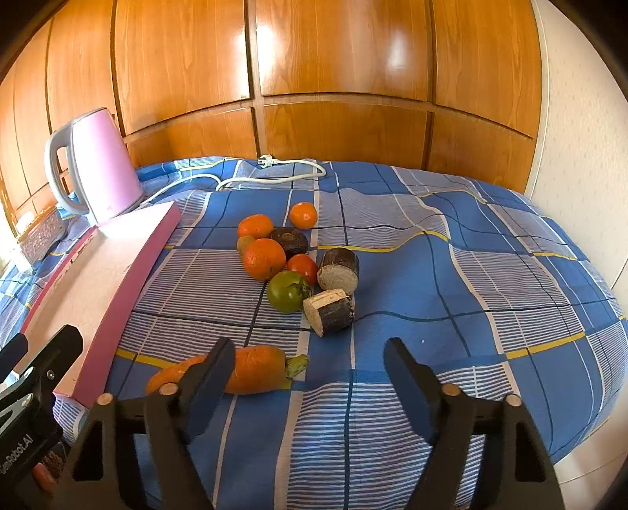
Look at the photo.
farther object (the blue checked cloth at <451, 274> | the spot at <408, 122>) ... the spot at <408, 122>
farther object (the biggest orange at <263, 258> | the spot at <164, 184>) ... the spot at <164, 184>
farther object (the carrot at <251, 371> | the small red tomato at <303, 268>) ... the small red tomato
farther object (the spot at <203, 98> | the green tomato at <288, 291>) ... the spot at <203, 98>
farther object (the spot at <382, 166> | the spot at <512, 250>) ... the spot at <382, 166>
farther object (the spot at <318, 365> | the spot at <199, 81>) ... the spot at <199, 81>
